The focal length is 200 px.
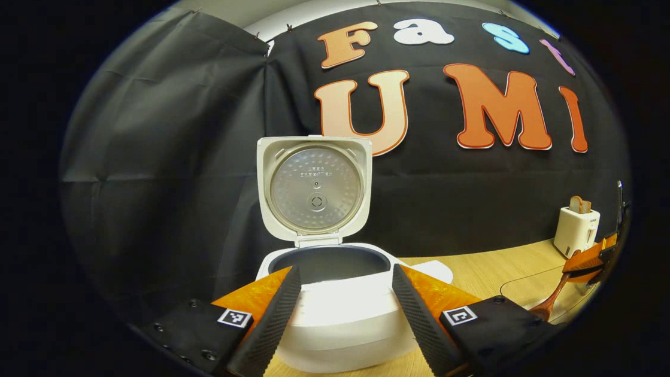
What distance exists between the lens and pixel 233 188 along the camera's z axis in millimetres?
625

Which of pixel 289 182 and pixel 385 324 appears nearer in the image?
pixel 385 324

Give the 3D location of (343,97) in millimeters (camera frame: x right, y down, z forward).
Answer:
(26, -346, 577)

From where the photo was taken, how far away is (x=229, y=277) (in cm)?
52.3

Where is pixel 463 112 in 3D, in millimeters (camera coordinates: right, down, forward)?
(350, -235, 398)

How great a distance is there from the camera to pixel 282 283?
11.2 centimetres

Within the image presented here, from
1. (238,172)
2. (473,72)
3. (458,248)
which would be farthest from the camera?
(238,172)

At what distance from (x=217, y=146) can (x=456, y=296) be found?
0.751 m

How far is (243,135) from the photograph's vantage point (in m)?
0.678

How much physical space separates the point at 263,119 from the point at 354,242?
27.20 inches

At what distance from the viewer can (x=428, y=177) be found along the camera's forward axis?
0.488 metres

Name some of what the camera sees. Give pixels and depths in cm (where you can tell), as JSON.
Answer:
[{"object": "glass bowl", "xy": [523, 282]}, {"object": "white toaster", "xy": [576, 228]}, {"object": "white rice cooker", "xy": [343, 321], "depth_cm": 10.6}, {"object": "wooden spoon", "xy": [550, 303]}, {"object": "dark inner pot", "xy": [329, 262], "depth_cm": 39.5}]

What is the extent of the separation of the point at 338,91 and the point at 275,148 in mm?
392

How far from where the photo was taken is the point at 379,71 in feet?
1.648

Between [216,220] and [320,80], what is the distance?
697 mm

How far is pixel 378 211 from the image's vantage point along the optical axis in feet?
1.854

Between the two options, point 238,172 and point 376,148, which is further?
point 238,172

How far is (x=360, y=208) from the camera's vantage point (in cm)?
42.2
